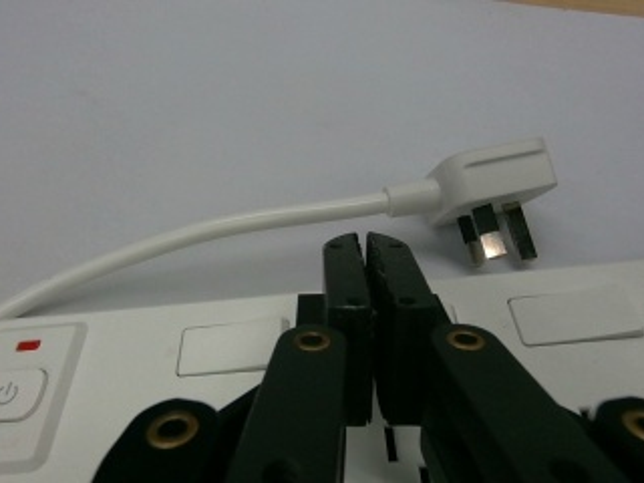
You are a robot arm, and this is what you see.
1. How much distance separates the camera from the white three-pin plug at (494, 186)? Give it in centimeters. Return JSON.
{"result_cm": 13.2}
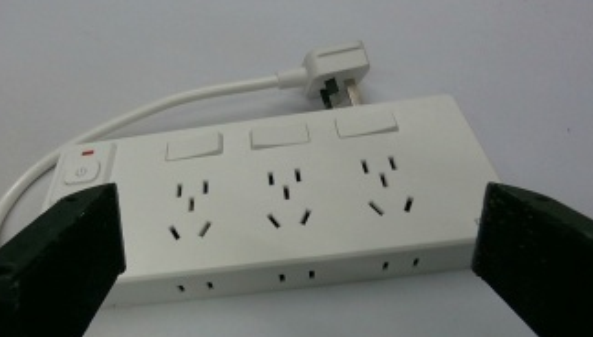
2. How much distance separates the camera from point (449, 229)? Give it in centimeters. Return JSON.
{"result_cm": 16.5}
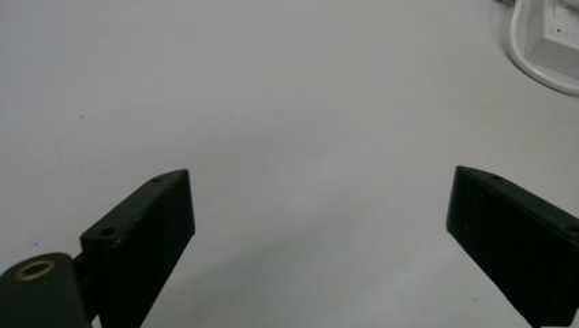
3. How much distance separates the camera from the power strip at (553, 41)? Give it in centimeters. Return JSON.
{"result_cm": 27.8}
